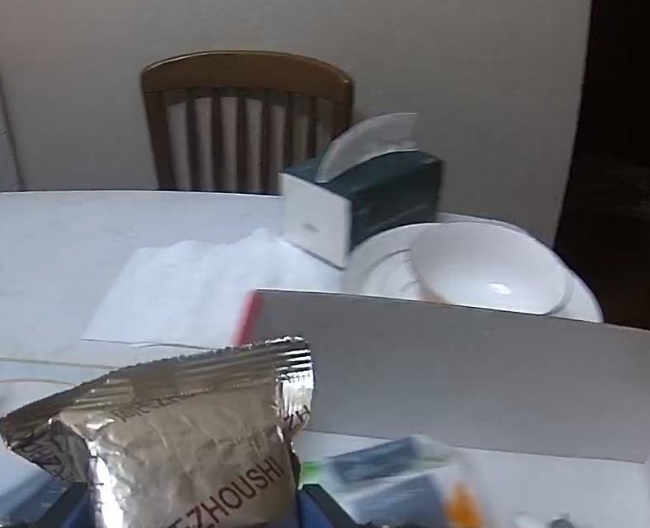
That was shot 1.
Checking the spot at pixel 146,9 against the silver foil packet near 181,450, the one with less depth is the silver foil packet near 181,450.
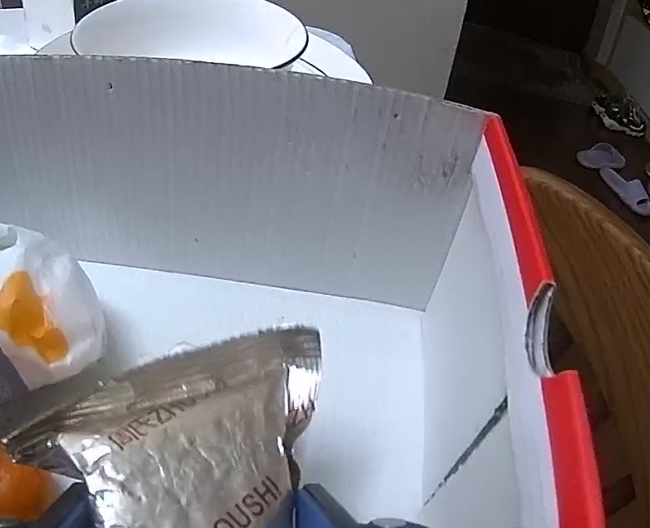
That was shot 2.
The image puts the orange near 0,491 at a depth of 0.161 metres.
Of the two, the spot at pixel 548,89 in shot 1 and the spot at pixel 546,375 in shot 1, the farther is the spot at pixel 548,89 in shot 1.
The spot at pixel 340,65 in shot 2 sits 0.348 metres from the camera.
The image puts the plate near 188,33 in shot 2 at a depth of 0.310 metres.
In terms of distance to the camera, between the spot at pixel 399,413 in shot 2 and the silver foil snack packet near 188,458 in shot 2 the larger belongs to the spot at pixel 399,413 in shot 2.
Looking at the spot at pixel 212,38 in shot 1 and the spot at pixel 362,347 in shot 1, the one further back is the spot at pixel 212,38 in shot 1.
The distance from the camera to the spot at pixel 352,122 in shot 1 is 1.155 metres.
